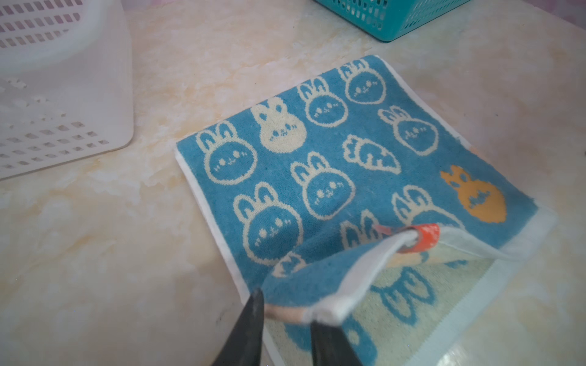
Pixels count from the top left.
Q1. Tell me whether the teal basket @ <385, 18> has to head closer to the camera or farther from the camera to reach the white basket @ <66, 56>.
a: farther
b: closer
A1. b

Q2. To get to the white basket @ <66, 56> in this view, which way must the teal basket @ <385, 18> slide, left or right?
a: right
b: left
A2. b

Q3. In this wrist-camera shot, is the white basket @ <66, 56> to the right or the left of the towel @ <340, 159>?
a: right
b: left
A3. b

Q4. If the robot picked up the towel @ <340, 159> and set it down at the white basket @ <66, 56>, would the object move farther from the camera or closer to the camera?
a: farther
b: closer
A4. b

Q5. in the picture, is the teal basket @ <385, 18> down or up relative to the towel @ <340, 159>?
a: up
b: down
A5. a

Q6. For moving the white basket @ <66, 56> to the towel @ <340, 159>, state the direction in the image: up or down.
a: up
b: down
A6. b

